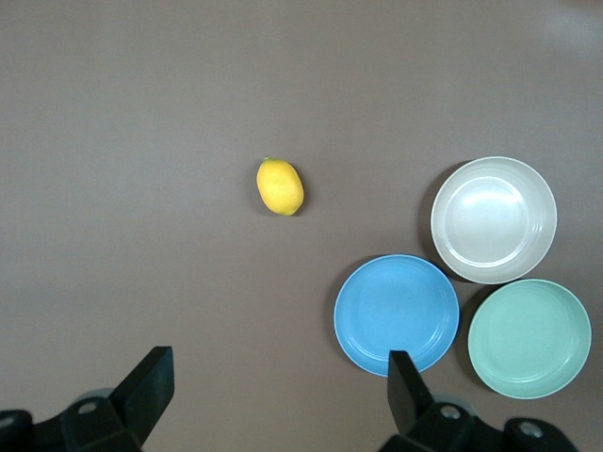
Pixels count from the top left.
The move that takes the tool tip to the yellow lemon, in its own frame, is 23 millimetres left, 92 millimetres up and 363 millimetres forward.
